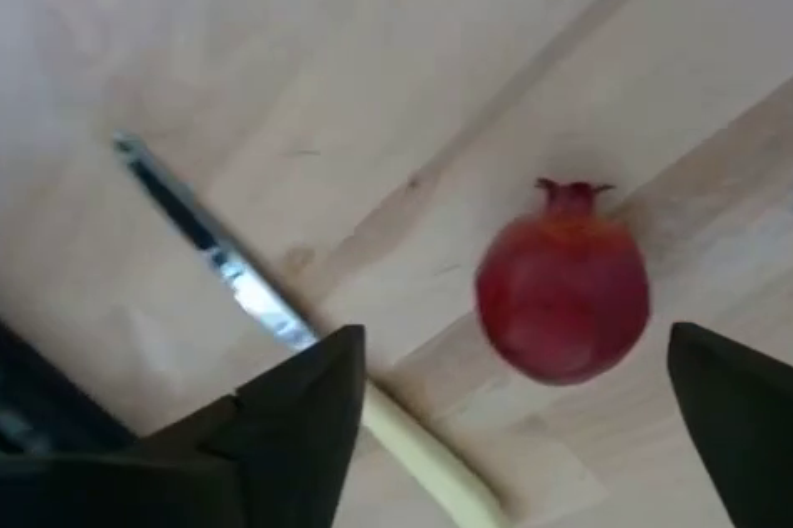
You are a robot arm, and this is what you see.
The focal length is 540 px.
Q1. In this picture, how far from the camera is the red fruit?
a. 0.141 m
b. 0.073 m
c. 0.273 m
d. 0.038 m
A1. a

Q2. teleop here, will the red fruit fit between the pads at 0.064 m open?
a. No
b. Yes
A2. b

